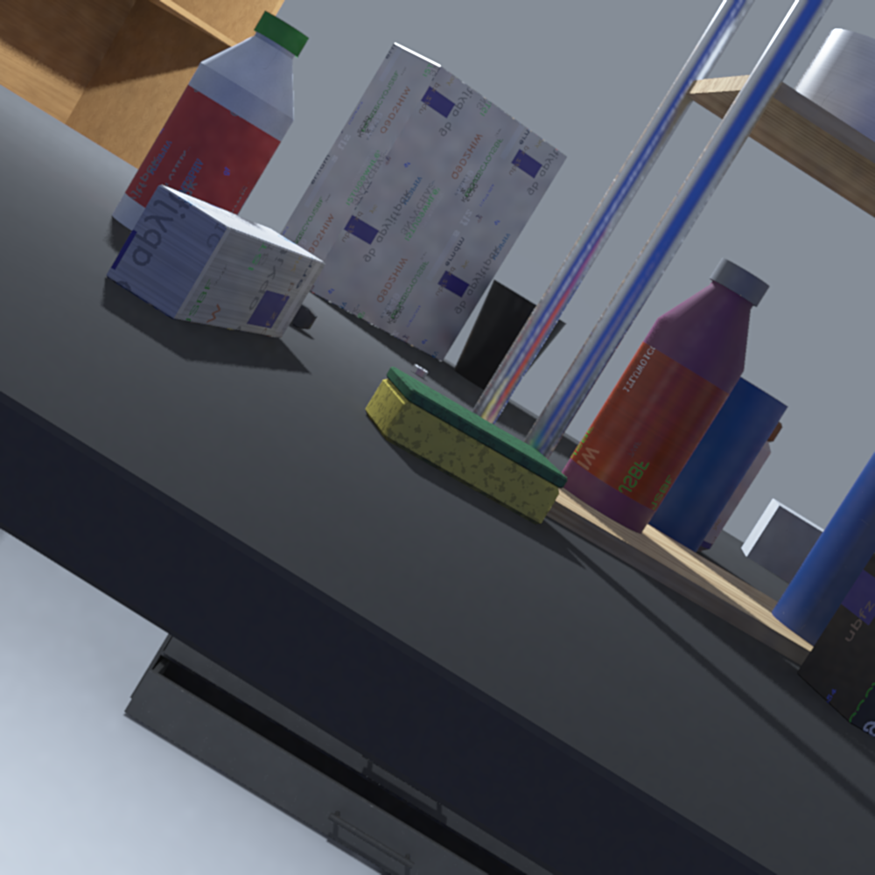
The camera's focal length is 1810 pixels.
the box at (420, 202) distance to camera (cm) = 142.2
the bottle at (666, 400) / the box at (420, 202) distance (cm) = 50.9
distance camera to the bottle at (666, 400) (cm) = 95.9
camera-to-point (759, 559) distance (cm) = 142.4
